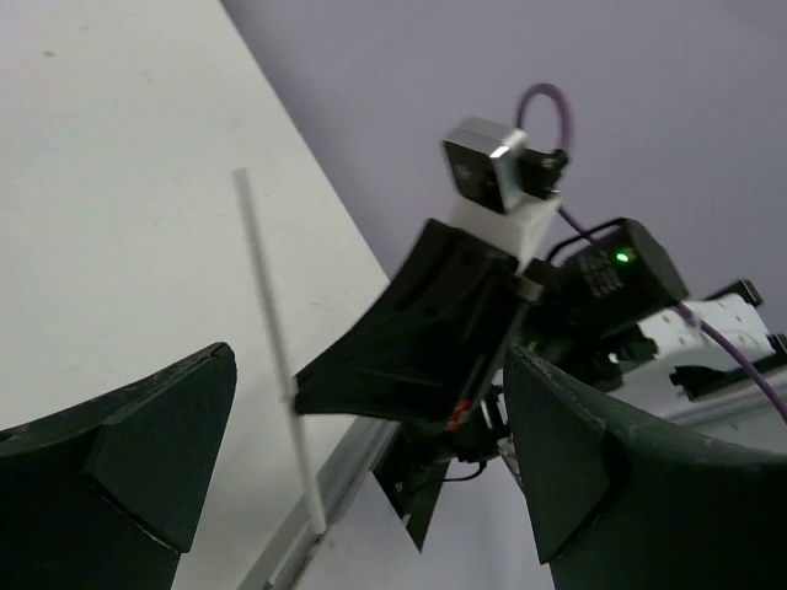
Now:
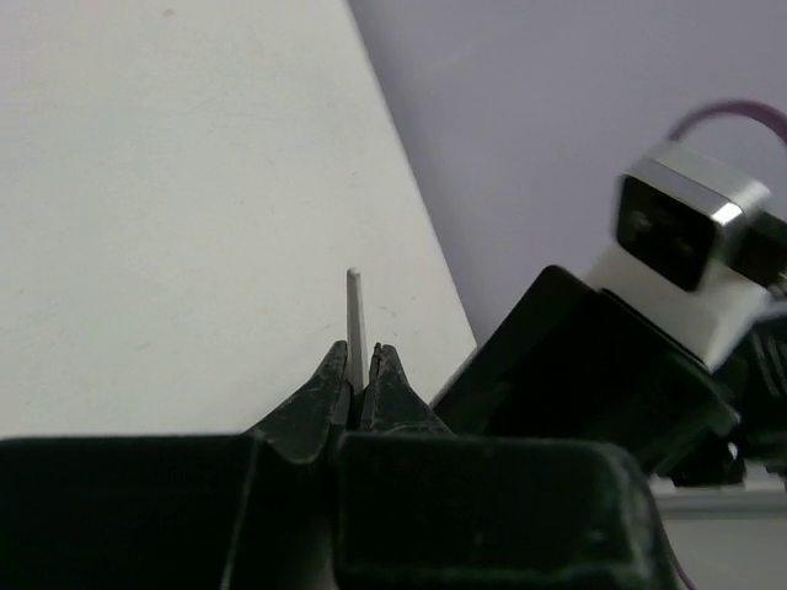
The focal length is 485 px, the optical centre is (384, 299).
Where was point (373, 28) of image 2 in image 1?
[265, 47]
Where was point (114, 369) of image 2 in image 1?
[47, 393]
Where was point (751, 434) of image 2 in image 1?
[609, 329]
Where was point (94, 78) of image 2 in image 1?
out of view
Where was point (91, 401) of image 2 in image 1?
hidden
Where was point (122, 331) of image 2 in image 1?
[49, 357]
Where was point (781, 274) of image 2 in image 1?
moved
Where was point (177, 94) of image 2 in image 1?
[71, 130]
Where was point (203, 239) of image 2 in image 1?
[120, 262]
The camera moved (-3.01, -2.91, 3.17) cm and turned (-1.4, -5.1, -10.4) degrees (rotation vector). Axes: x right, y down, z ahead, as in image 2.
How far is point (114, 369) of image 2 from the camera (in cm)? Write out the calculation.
Match in image 1: (47, 393)
Lens distortion: small
With the camera's turn undone = (47, 393) rotated by (1.4, 5.1, 10.4) degrees = (99, 321)
Shift in y = 321 - 369 = -48 px
Pixels from centre = 321 - 299 = 22 px
Depth = (focal length * move down - pixels from centre * move ahead) / shift = (485 * (-2.91) - 22 * 3.17) / (-48) = (-1411.35 - 69.74) / (-48) = -1481.09 / (-48) = 30.9 cm
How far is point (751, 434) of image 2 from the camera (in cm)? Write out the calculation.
Match in image 1: (609, 329)
Lens distortion: small
With the camera's turn undone = (609, 329) rotated by (1.4, 5.1, 10.4) degrees = (654, 364)
Shift in x = 654 - 751 = -97 px
Pixels from centre = 654 - 384 = 270 px
Depth = (focal length * move right - pixels from centre * move ahead) / shift = (485 * (-3.01) - 270 * 3.17) / (-97) = (-1459.85 - 855.9) / (-97) = -2315.75 / (-97) = 23.9 cm
